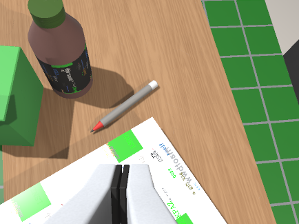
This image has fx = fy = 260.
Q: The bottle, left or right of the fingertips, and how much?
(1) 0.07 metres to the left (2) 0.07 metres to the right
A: (1) 0.07 metres to the left
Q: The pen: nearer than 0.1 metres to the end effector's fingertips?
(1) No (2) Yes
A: (1) No
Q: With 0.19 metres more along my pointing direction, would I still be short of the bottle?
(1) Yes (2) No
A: (2) No
